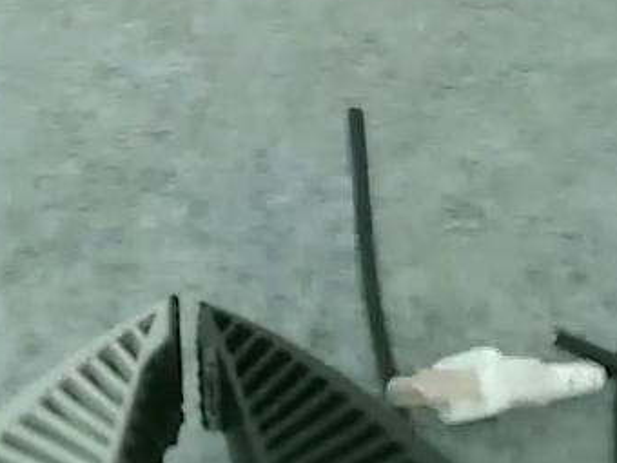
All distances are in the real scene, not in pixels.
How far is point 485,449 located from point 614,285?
7.2 centimetres

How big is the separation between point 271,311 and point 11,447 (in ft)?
0.419

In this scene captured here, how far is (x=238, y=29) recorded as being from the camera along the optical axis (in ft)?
1.005

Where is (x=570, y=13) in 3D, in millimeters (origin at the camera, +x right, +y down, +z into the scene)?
(110, -92, 346)

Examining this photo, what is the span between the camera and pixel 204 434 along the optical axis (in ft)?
0.628

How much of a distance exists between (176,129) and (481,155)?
0.333 ft

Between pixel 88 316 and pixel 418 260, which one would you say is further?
pixel 418 260

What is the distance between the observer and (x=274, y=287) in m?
0.225

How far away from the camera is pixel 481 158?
274 mm

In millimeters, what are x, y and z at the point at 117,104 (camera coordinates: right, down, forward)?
(-64, -42, 267)

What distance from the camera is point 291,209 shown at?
246mm

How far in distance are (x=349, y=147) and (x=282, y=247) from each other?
5.1 cm

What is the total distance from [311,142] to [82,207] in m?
0.078

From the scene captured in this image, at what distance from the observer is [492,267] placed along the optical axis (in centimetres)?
24.1

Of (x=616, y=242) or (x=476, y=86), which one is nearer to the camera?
(x=616, y=242)

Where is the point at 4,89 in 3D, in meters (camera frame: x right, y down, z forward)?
(-0.100, -0.047, 0.264)

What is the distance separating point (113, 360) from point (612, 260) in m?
0.181

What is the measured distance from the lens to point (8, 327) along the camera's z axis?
20.3 centimetres

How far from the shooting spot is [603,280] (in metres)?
0.244

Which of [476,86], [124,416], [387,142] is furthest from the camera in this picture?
[476,86]

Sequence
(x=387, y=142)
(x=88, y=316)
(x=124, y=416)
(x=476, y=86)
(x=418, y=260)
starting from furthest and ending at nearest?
1. (x=476, y=86)
2. (x=387, y=142)
3. (x=418, y=260)
4. (x=88, y=316)
5. (x=124, y=416)

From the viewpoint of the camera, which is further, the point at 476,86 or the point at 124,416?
the point at 476,86

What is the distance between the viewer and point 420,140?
0.276m
